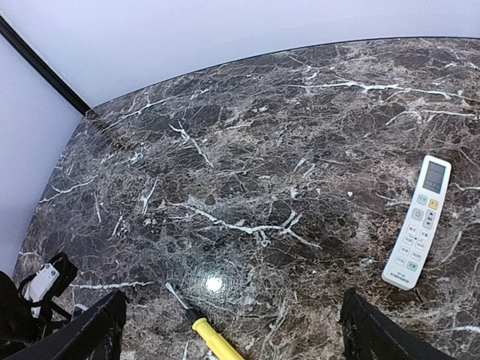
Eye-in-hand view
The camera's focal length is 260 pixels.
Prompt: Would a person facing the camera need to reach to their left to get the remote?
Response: yes

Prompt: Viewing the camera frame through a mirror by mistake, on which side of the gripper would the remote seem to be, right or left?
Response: left

